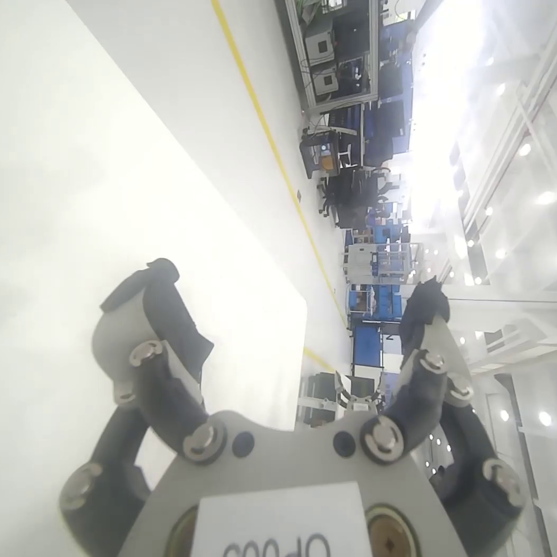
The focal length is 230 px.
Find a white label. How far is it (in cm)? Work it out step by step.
Location: (318, 521)
Edges: (197, 519), (365, 519)
Span in the image = 365 - 197 = 168 px
True span ≈ 3.4 cm
Distance from the camera = focal length · true span / span in the image = 230 · 3.4 / 168 = 4.7 cm
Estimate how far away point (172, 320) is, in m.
0.095
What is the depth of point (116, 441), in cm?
7.2
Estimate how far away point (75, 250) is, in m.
0.223
